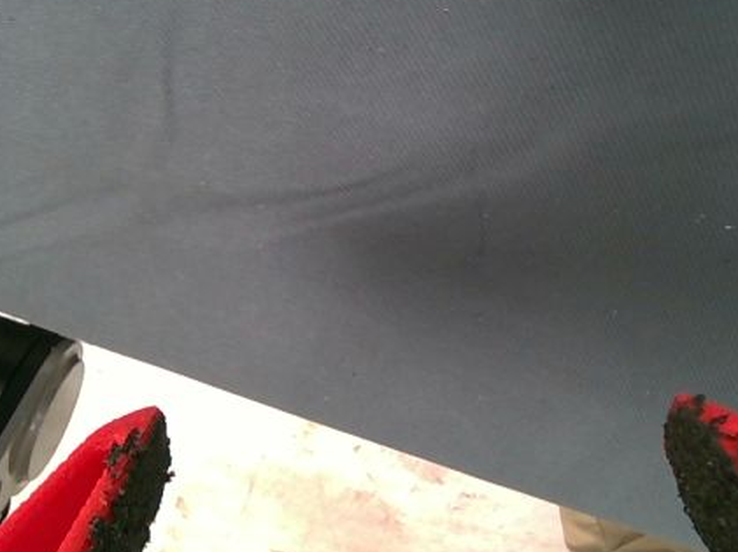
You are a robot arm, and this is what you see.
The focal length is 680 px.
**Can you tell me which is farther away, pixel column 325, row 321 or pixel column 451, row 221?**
Pixel column 325, row 321 is deeper.

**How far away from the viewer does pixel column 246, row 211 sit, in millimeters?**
It's 172 mm away.

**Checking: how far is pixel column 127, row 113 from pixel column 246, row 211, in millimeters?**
The distance is about 37 mm.

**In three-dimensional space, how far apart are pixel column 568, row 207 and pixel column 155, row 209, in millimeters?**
105 mm

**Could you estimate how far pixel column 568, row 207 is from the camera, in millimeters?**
I'd estimate 161 mm.

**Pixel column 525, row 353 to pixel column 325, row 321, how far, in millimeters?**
About 58 mm.

